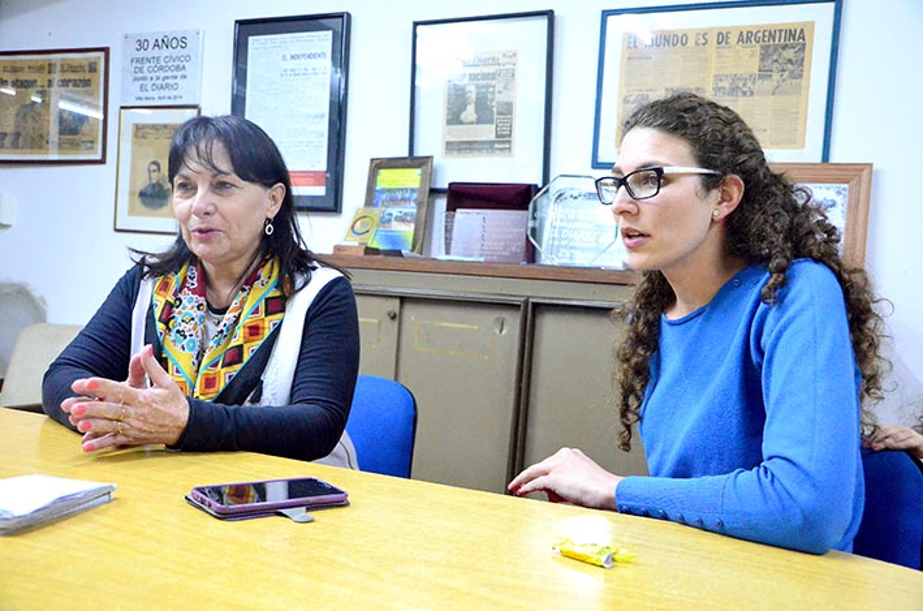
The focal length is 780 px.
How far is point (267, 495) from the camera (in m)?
1.005
